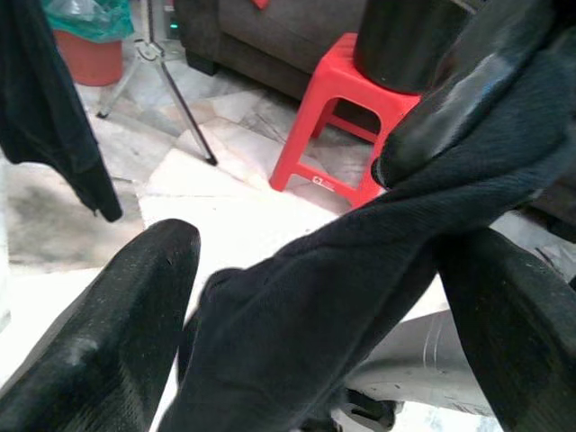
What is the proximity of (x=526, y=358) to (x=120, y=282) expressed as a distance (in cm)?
7.2

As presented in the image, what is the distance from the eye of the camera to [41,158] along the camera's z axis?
0.65 meters

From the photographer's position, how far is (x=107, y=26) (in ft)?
3.38

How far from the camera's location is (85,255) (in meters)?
0.85

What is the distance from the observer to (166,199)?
990 mm

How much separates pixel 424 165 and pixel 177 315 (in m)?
0.07

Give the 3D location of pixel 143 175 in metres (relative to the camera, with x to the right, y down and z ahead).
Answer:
(-0.420, -0.120, 1.020)

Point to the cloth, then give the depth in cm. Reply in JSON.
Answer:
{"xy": [342, 297], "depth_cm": 9.0}

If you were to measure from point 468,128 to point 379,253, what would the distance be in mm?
32

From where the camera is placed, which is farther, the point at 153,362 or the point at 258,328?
the point at 258,328

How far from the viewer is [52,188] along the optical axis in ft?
3.07

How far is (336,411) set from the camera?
1.314 ft

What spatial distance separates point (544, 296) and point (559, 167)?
0.04 metres

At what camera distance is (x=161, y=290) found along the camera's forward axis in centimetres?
7.5

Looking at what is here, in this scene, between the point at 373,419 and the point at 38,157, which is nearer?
the point at 373,419

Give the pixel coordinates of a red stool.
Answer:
[347, 125]

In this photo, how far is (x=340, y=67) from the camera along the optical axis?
82.3 cm

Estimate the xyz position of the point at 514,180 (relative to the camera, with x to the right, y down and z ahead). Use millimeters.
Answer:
(46, -8, 75)

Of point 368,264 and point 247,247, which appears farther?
point 247,247
